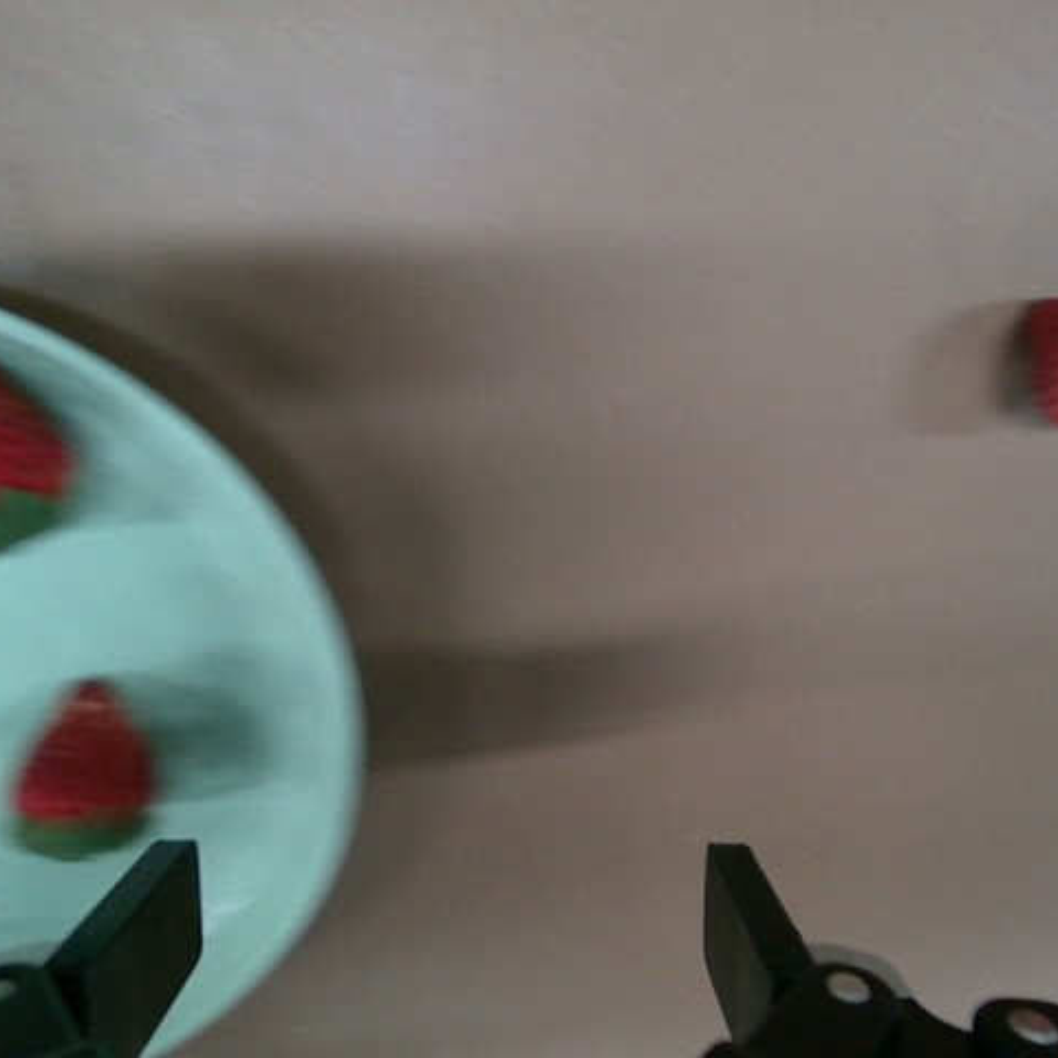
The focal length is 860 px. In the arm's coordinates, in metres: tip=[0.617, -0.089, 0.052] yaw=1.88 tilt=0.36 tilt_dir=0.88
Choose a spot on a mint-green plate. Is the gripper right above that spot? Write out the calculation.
Mint-green plate: at (272, 638)
Where the gripper would land: (422, 702)
Gap right in the image ≈ -0.033 m
Gap up in the image ≈ 0.028 m
Image right, in the arm's axes = (cos(yaw), sin(yaw)) = (cos(1.88), sin(1.88)) = (-0.304, 0.953)
Image up, in the arm's axes = (-sin(yaw), cos(yaw)) = (-0.953, -0.304)
Move = gap right · image right + gap up · image up = -0.033 · (-0.304, 0.953) + 0.028 · (-0.953, -0.304) = (-0.017, -0.040) m
Target = tip + move = (0.617, -0.089) + (-0.017, -0.040) = (0.600, -0.129) m
Length of the move = √((-0.017)² + (-0.040)²) = 0.043 m
Lined up (within 0.02 m)? 0.043 ≥ 0.02, so no
